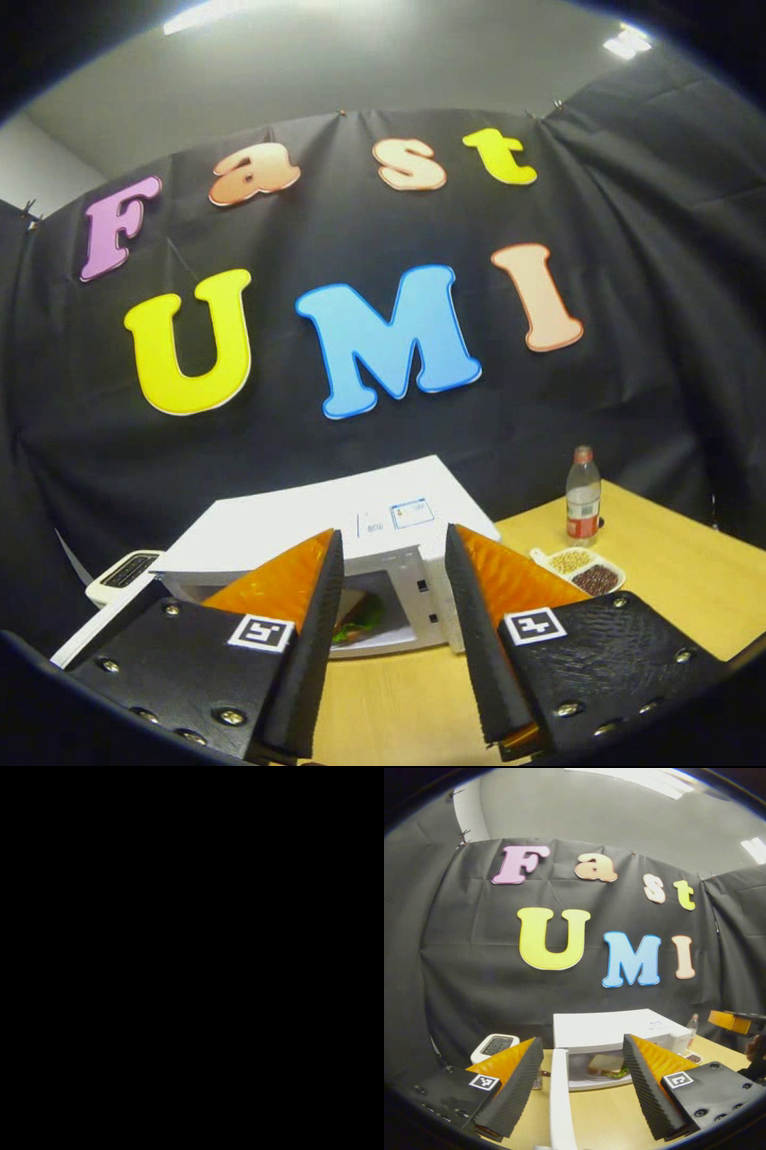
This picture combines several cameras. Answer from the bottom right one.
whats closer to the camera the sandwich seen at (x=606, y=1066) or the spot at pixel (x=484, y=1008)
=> Should be the sandwich seen at (x=606, y=1066).
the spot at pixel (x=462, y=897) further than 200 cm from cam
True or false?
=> False
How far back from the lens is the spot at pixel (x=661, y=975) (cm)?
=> It's 92 cm away.
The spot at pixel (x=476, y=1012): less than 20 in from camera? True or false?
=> False
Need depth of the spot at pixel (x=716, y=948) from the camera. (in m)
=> Around 0.97 m.
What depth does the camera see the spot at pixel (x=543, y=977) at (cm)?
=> The camera is 77 cm from the spot at pixel (x=543, y=977).
